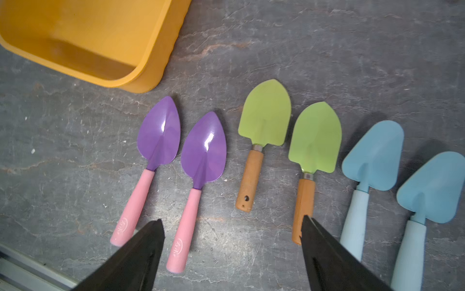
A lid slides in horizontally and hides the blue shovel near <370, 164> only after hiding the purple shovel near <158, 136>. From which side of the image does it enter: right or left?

left

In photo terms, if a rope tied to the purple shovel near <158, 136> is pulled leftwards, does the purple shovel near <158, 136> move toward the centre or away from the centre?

away from the centre

